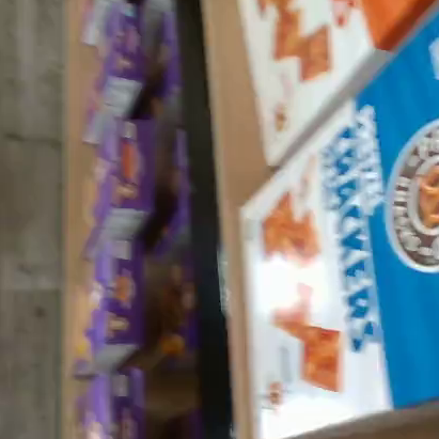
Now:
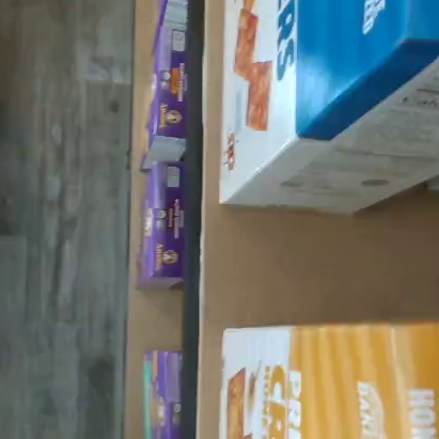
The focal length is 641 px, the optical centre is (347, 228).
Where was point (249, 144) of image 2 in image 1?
[309, 398]
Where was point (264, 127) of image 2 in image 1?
[334, 388]
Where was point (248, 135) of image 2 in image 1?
[306, 389]
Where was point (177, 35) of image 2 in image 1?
[121, 244]
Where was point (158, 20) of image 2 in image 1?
[94, 227]
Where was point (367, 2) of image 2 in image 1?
out of view
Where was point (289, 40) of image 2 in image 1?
[367, 321]
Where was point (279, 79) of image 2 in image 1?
[355, 350]
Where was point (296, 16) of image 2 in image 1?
[373, 302]
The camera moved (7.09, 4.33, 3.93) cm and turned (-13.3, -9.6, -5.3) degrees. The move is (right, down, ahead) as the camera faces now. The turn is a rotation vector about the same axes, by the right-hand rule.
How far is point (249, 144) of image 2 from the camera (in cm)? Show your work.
Same point in image 1: (309, 398)
Lens distortion: small
Corrected for the turn = (309, 398) rotated by (13.3, 9.6, 5.3) degrees = (408, 246)
Parallax in x = 408 - 249 = 159 px
Pixels from centre = 408 - 347 = 61 px
Depth = (focal length * move right - pixels from centre * move ahead) / parallax = (641 * 7.09 - 61 * 3.93) / 159 = (4544.69 - 239.73) / 159 = 4304.96 / 159 = 27.1 cm
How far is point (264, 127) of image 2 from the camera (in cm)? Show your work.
Same point in image 1: (334, 388)
Lens distortion: small
Corrected for the turn = (334, 388) rotated by (13.3, 9.6, 5.3) degrees = (434, 240)
Parallax in x = 434 - 264 = 170 px
Pixels from centre = 434 - 347 = 87 px
Depth = (focal length * move right - pixels from centre * move ahead) / parallax = (641 * 7.09 - 87 * 3.93) / 170 = (4544.69 - 341.91) / 170 = 4202.78 / 170 = 24.7 cm
